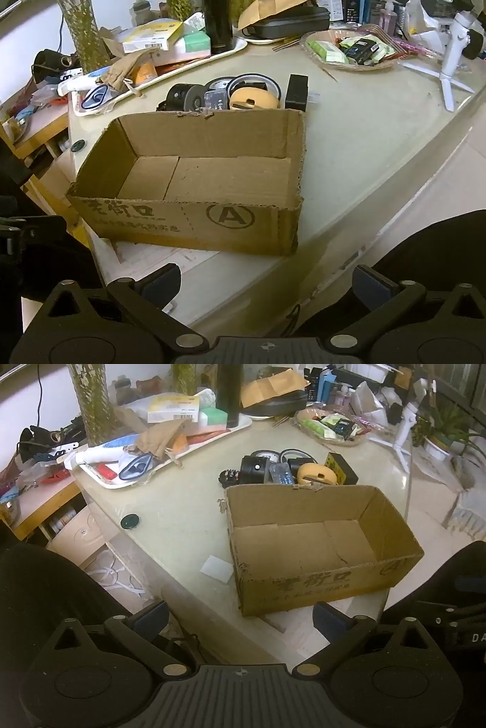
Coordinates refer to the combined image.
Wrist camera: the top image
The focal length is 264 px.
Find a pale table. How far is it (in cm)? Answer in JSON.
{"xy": [369, 135], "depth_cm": 36.6}
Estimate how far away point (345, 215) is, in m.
0.29
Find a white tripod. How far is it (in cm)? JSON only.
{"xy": [450, 64], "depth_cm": 42.2}
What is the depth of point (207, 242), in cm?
24.1
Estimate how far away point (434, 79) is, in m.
0.50
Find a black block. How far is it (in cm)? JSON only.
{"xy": [296, 93], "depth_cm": 33.2}
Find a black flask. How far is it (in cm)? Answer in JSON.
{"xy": [217, 5], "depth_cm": 45.6}
